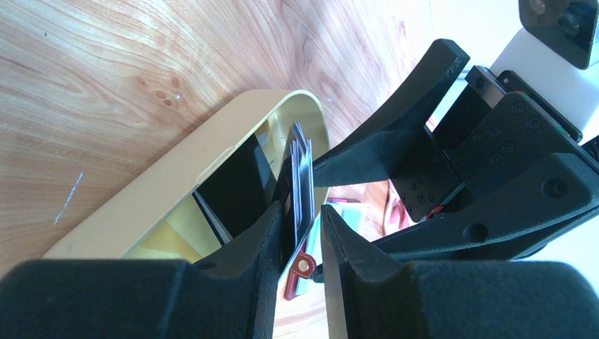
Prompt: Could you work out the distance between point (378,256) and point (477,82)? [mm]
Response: 127 mm

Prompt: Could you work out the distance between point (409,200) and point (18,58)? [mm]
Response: 207 mm

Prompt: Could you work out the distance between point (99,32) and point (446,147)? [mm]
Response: 185 mm

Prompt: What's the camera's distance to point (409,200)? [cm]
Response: 20.6 cm

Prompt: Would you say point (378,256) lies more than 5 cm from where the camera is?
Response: Yes

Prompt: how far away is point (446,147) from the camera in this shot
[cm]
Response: 18.2 cm

